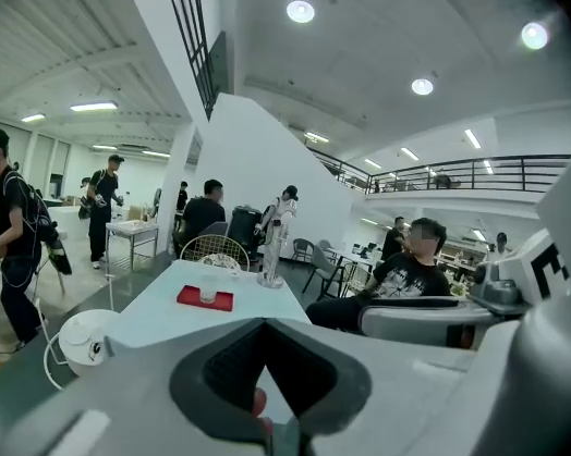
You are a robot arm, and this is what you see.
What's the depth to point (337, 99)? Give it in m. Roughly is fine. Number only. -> 5.0
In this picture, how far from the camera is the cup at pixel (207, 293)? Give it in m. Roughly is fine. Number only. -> 0.5
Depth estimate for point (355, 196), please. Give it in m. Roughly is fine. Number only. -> 5.7
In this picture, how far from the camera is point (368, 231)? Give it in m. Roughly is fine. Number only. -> 6.3
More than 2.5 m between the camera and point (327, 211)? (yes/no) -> Yes.
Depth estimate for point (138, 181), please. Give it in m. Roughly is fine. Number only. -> 4.1
